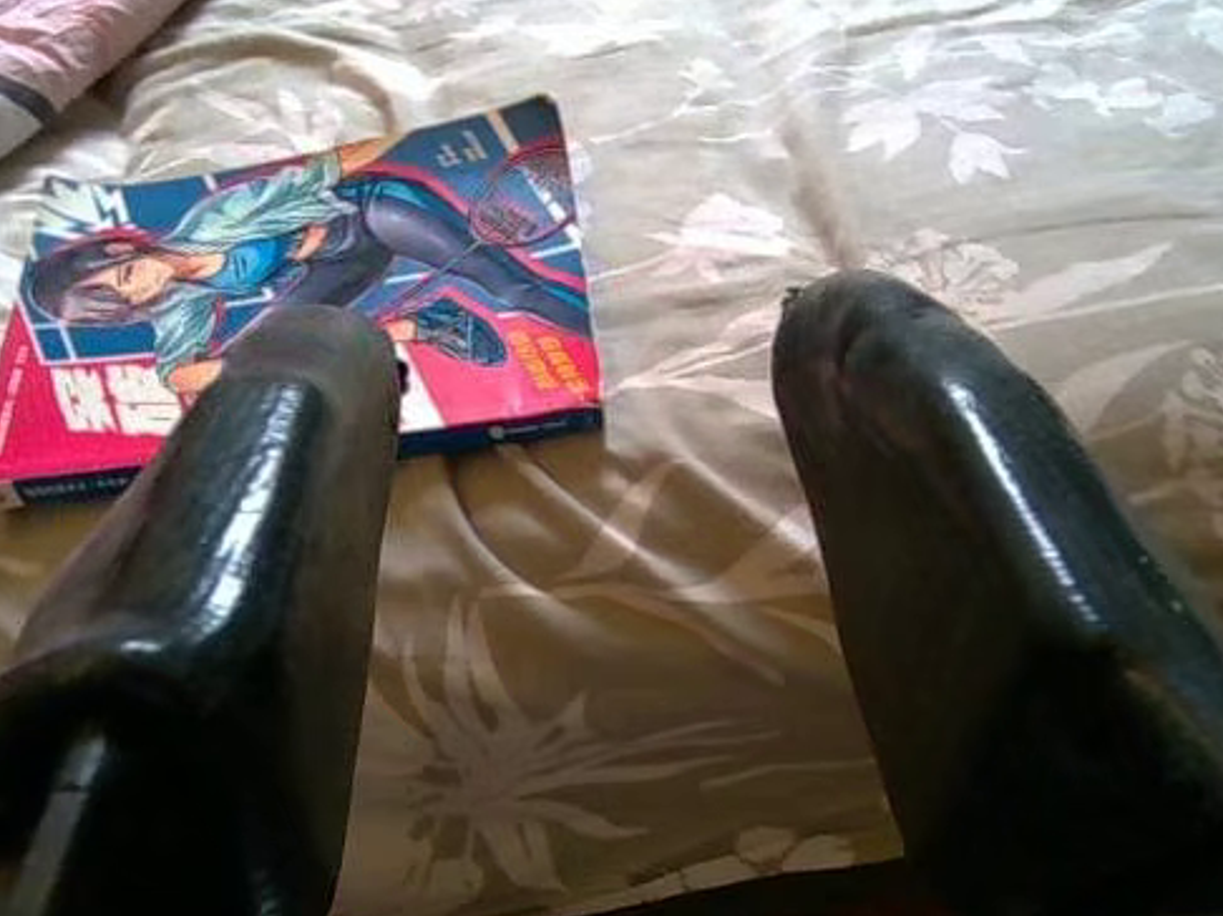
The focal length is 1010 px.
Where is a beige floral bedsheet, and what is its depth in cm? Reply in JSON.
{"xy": [1090, 119], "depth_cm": 39.7}
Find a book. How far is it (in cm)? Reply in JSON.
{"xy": [441, 227], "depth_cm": 37.7}
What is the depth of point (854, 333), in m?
0.080
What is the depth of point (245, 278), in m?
0.373
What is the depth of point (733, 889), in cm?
45.9
